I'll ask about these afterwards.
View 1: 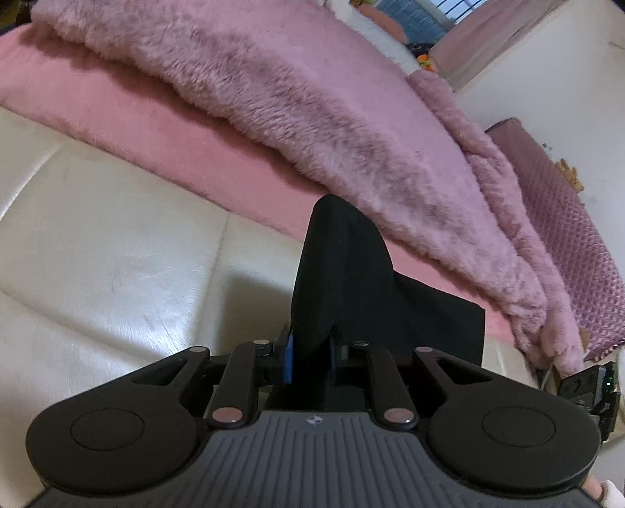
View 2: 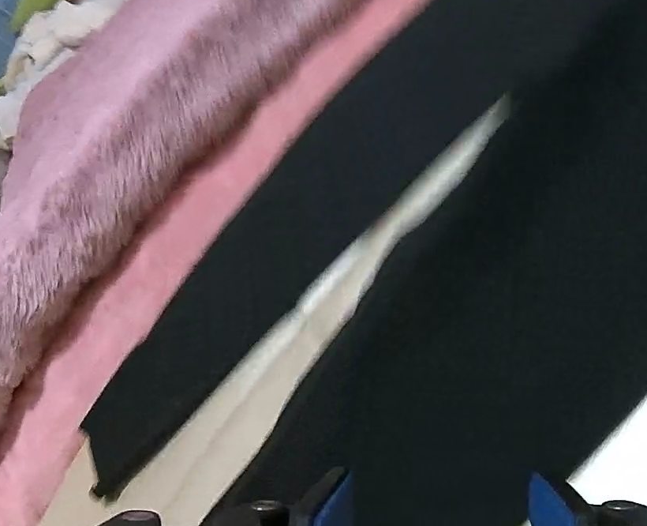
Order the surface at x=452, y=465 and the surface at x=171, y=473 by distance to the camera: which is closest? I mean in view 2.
the surface at x=452, y=465
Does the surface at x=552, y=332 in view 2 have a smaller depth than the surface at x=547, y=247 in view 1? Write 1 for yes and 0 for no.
1
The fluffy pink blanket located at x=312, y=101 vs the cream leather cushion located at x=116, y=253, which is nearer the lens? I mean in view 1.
the cream leather cushion
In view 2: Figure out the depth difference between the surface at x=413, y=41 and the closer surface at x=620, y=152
about 0.18 m
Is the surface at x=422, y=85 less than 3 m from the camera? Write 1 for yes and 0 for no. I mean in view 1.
1
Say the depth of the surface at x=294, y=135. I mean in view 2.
about 0.46 m
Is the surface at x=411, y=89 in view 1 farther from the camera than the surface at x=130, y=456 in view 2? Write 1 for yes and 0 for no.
1
